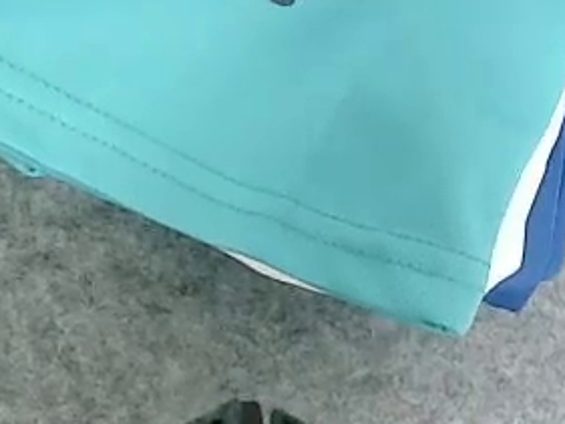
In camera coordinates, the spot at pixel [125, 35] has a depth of 21.6cm.
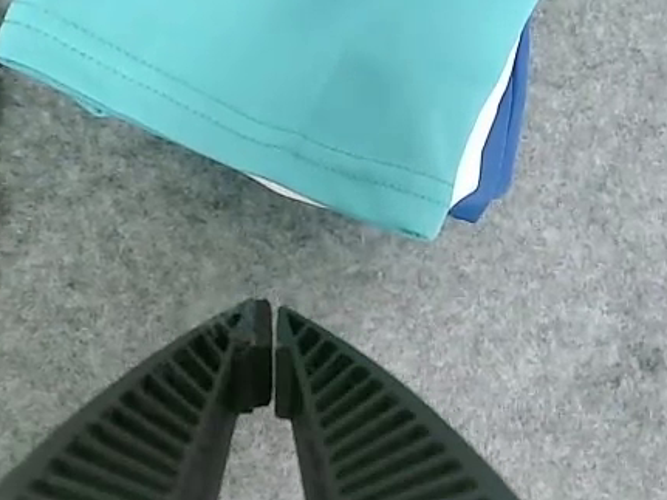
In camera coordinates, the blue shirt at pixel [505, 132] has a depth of 25.5cm.
